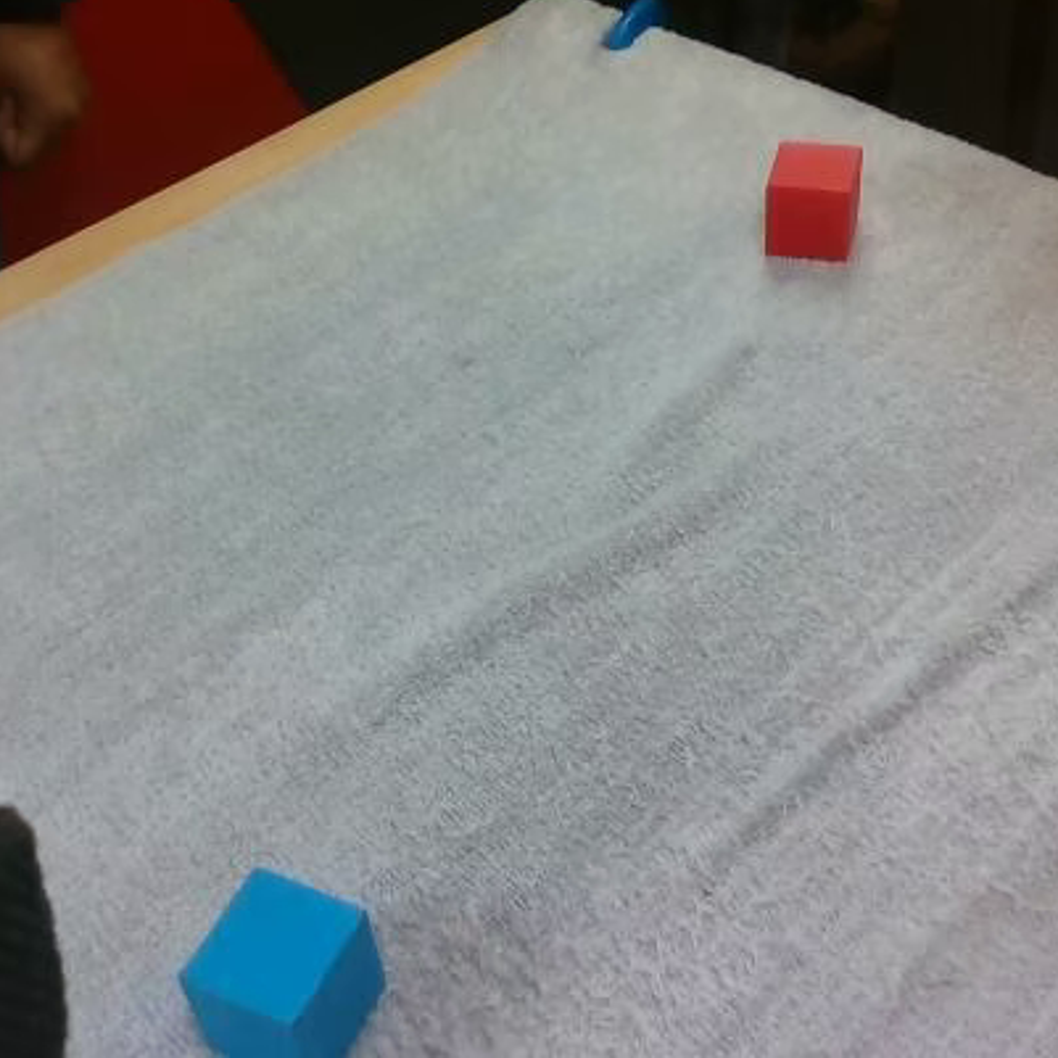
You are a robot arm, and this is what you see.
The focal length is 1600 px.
- To blur out the blue cube @ (x=280, y=980) for privacy, which half of the image should I blur, left or right?
= left
- From the camera's view, would pushing the blue cube @ (x=280, y=980) on its left side make it slide toward the red cube @ (x=816, y=175)?
= yes
- After mirroring the image left-to-right, is the red cube @ (x=816, y=175) on the right or left side?
= left
